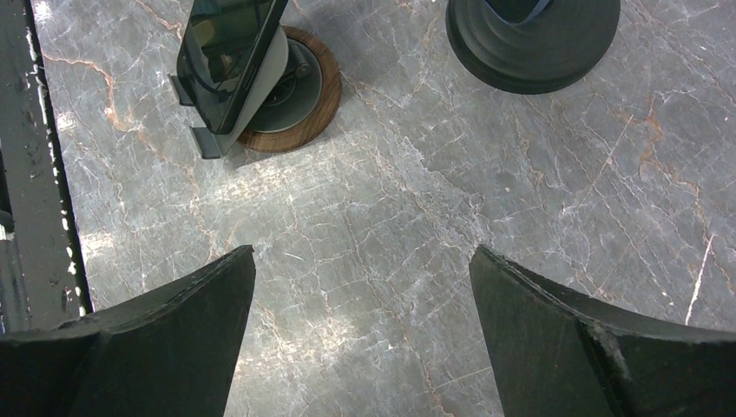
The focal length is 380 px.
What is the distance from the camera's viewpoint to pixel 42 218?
0.899ft

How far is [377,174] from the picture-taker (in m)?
0.257

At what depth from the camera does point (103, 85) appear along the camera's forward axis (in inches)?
11.18

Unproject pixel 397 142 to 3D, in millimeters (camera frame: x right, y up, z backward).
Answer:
(21, 46, -259)

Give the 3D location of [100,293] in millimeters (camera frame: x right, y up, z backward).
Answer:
(-188, -59, -263)

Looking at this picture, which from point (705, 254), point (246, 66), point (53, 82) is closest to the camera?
point (246, 66)

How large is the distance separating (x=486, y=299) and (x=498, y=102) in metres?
0.172

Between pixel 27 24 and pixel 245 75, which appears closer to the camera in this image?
pixel 245 75

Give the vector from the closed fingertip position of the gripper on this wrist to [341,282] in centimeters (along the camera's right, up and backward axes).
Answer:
(-1.5, -3.2, -10.1)

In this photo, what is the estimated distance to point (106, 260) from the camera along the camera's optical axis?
26.6 cm

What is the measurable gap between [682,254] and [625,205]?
0.147 ft

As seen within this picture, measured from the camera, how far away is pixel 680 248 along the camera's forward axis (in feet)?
0.773

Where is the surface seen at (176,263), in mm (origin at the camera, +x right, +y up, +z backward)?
(-133, -38, -261)

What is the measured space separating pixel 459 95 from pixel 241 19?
0.146 m

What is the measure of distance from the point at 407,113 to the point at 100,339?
9.04 inches

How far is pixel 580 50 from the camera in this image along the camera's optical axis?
241mm

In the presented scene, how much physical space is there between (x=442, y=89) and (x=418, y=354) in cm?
17.9

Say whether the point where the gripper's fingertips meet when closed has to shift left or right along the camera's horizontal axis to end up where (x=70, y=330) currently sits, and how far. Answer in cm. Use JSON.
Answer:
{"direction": "left", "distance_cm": 5.3}

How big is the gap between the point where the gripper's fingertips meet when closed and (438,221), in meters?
0.113

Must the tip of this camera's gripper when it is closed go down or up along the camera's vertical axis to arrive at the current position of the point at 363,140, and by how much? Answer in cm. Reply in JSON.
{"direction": "up", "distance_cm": 6.5}

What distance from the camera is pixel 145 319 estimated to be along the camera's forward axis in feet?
0.258

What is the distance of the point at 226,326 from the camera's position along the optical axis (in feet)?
0.386

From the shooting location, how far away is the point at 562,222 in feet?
0.799

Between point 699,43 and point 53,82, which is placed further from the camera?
point 53,82

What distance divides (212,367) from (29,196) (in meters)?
0.273

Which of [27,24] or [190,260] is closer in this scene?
[190,260]

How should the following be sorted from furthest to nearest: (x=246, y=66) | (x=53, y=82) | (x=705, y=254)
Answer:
(x=53, y=82), (x=705, y=254), (x=246, y=66)
